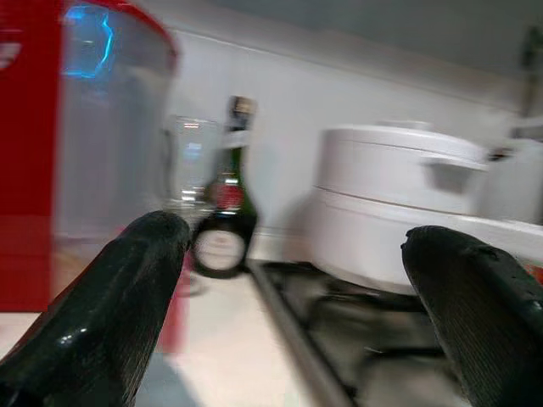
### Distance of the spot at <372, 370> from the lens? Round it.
approximately 28 centimeters

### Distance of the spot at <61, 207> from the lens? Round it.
approximately 30 centimeters

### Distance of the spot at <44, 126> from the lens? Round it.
approximately 28 centimeters

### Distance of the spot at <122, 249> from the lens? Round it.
approximately 7 centimeters

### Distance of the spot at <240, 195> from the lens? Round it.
approximately 47 centimeters

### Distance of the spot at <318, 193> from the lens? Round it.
approximately 42 centimeters

